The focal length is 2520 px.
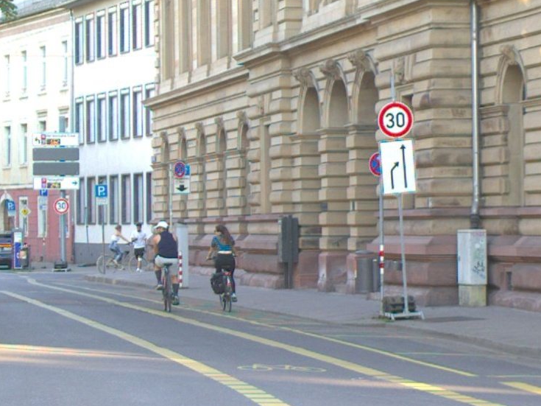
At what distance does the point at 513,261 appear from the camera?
45218mm

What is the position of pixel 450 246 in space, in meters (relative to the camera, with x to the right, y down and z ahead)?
(3.27, 0.78, 45.83)

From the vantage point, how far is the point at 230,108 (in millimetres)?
75059

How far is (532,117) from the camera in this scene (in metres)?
45.1

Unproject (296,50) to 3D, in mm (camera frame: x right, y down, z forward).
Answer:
(601, -3570, 59556)

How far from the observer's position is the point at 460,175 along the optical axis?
46.1 m

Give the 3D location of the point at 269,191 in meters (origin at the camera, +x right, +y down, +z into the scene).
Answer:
(-0.04, -0.30, 70.07)

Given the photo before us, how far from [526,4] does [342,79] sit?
40.2ft

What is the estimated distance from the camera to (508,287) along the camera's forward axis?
148ft

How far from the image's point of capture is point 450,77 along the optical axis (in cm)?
4632

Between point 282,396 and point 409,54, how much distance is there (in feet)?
87.5

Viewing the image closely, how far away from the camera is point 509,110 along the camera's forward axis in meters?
45.8

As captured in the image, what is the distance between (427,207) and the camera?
159 ft

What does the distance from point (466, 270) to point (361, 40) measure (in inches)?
395

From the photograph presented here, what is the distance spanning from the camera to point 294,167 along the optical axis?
60.8m
